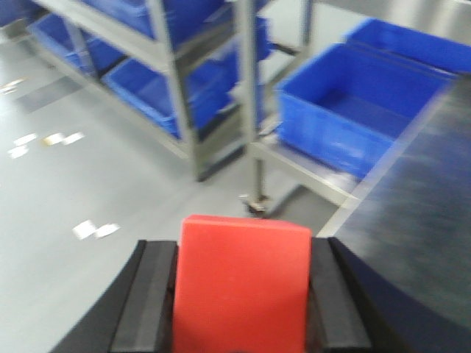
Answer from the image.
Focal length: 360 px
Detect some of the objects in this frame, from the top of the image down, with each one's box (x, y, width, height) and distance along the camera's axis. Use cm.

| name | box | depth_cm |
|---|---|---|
| metal shelf rack | [34, 0, 207, 181] | 108.5 |
| blue plastic bin | [29, 14, 94, 57] | 183.1 |
| blue plastic bin | [278, 20, 193, 158] | 111.8 |
| blue plastic bin | [102, 59, 128, 79] | 159.6 |

